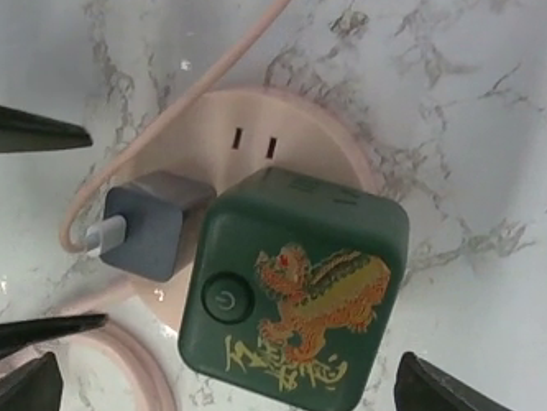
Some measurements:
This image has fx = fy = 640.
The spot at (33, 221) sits 0.291 meters from the camera.
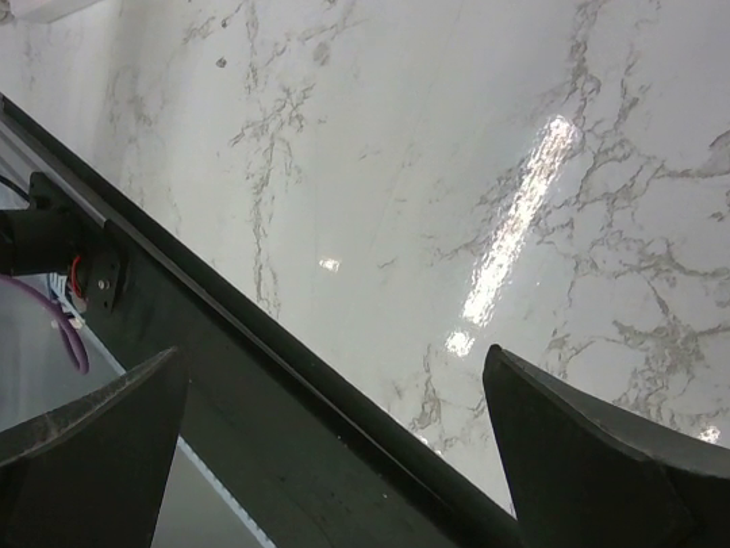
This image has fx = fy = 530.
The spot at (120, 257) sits 0.458 meters from the camera.
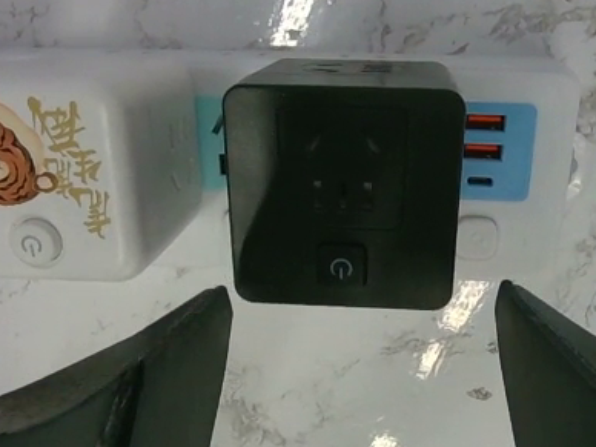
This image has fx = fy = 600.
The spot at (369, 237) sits 0.155 meters from the camera.
